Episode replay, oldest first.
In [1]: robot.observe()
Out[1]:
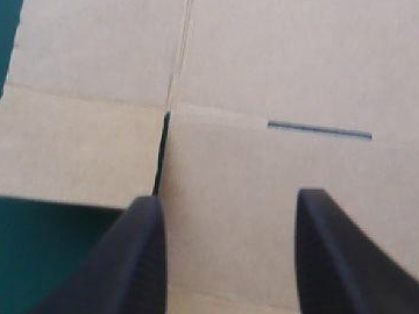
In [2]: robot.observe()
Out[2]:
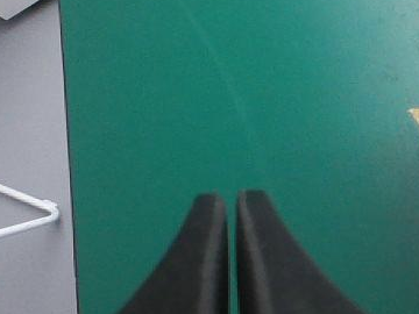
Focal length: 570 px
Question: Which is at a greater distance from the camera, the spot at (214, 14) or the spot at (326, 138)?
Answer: spot at (214, 14)

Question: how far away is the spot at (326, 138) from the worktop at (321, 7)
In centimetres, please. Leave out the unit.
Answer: 11.6

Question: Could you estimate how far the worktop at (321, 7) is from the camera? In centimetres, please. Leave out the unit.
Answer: 47.9

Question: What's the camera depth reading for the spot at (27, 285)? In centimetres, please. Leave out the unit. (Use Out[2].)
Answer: 161.7

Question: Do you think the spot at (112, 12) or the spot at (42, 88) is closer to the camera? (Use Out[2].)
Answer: spot at (112, 12)

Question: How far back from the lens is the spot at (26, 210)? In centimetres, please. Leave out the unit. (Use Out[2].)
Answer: 169.2

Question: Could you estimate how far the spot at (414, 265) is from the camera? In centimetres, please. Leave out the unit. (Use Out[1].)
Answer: 31.6

